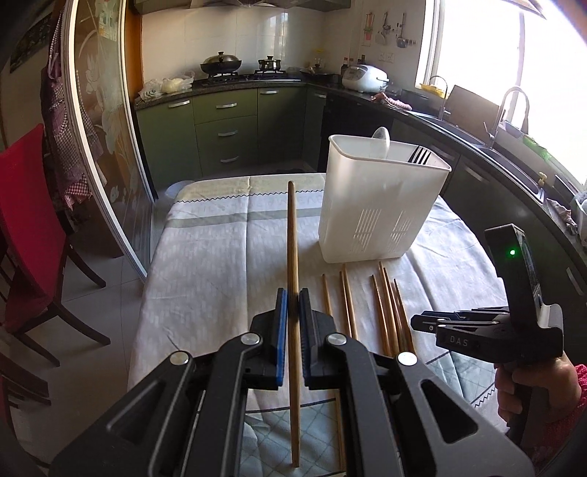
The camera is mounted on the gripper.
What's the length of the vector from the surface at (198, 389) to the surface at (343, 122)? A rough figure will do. roughly 148 centimetres
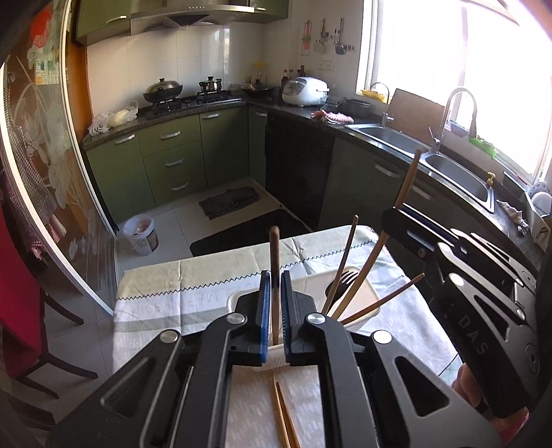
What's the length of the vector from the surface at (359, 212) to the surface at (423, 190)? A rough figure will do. roughly 37 centimetres
